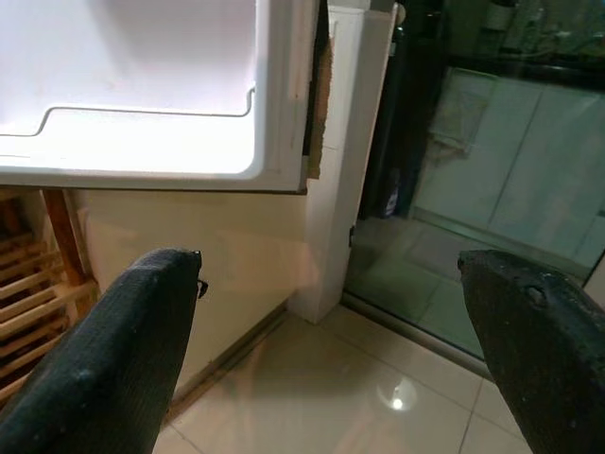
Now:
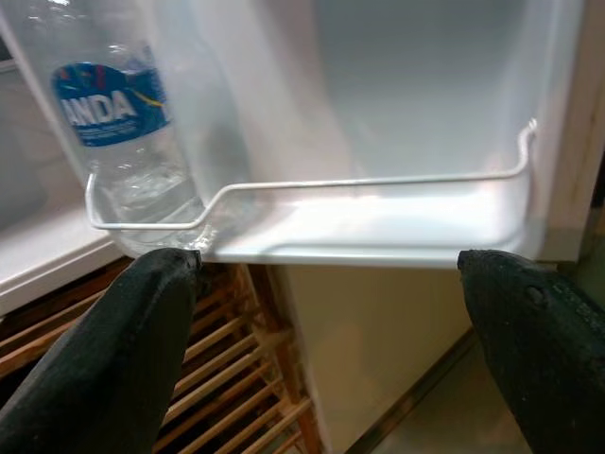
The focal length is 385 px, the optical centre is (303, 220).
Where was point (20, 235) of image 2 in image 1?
out of view
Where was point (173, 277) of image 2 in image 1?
on the gripper
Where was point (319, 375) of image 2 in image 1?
hidden
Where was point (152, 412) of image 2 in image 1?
on the gripper
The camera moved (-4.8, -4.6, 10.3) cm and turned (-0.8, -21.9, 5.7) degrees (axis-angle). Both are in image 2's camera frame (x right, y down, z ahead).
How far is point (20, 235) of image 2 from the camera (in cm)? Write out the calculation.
Match in image 1: out of view, so can't triangulate
Estimated depth: about 42.3 cm
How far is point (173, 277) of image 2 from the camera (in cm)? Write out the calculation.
Match in image 1: it moves with the camera, so can't triangulate
Estimated depth: about 8.1 cm
